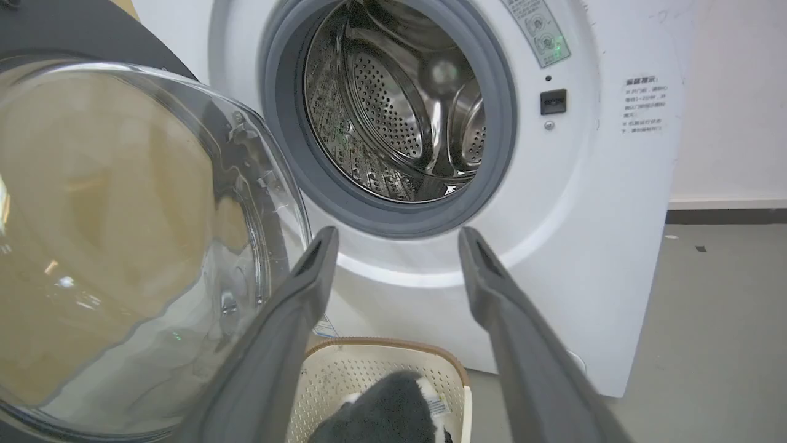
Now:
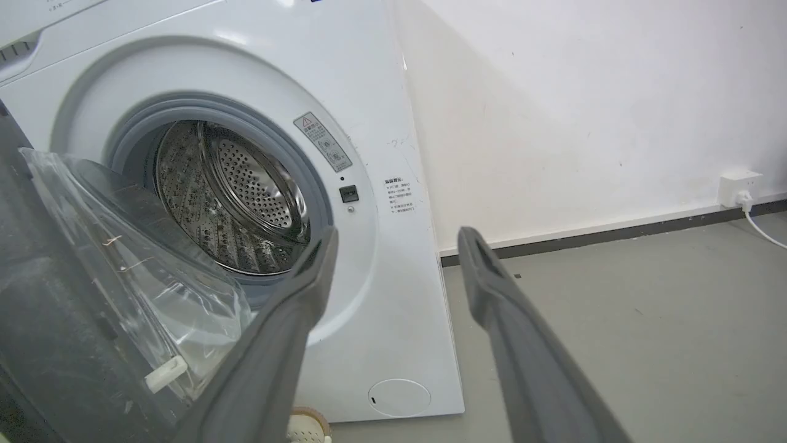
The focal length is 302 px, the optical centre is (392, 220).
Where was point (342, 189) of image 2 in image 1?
[544, 95]
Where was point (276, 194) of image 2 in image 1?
[410, 119]
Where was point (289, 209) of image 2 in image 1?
[421, 136]
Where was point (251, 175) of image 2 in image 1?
[385, 95]
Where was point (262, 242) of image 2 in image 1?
[390, 170]
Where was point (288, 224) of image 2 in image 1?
[417, 153]
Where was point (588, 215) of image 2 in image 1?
out of view
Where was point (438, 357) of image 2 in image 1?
[615, 332]
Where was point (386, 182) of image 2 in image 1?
[628, 83]
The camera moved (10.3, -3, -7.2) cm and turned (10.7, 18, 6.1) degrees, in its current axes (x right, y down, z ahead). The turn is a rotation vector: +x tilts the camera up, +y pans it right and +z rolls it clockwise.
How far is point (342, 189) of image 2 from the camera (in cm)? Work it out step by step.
Same point in image 1: (544, 95)
Lens distortion: small
Corrected for the turn = (544, 95) rotated by (-10.7, -18, -6.1) degrees = (424, 157)
Parallax in x = 424 - 342 = 82 px
Pixels from centre = 424 - 392 = 32 px
Depth = (focal length * move right - pixels from centre * move ahead) / parallax = (302 * 10.3 - 32 * (-7.2)) / 82 = (3110.6 - (-230.4)) / 82 = 3341 / 82 = 40.7 cm
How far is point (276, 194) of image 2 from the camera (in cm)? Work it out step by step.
Same point in image 1: (410, 119)
Lens distortion: small
Corrected for the turn = (410, 119) rotated by (-10.7, -18, -6.1) degrees = (307, 180)
Parallax in x = 307 - 276 = 31 px
Pixels from centre = 307 - 392 = -85 px
Depth = (focal length * move right - pixels from centre * move ahead) / parallax = (302 * 10.3 - (-85) * (-7.2)) / 31 = (3110.6 - 612) / 31 = 2498.6 / 31 = 80.6 cm
